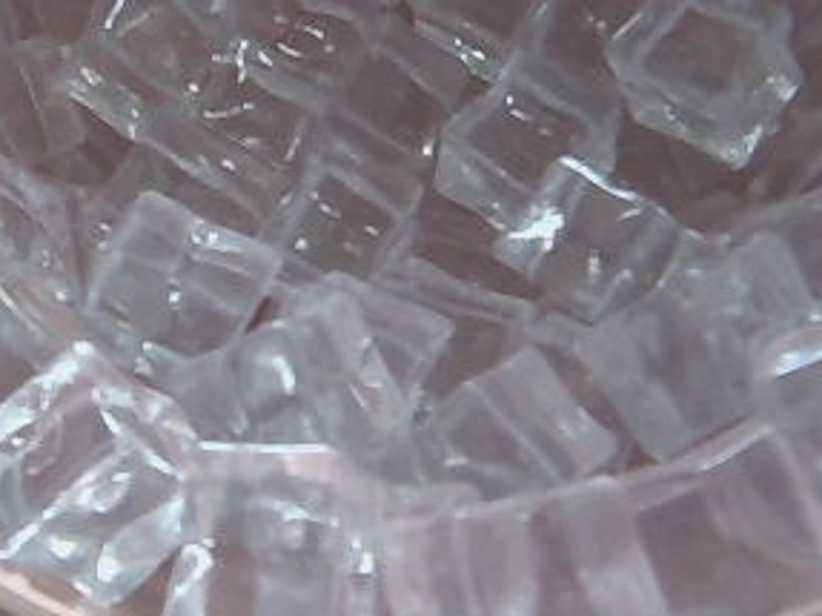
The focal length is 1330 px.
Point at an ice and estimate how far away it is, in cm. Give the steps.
Pixel: (703, 61)
Opposite edges: (627, 23), (786, 103)
Size in the image = √((786 − 627)² + (103 − 23)²) = 178 px
Physical size ≈ 2.8 cm
Depth = focal length × physical size / size in the image = 1330 × 2.8 / 178 = 20.9 cm
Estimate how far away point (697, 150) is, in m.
0.210
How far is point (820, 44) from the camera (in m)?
0.208
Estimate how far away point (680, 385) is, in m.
0.180
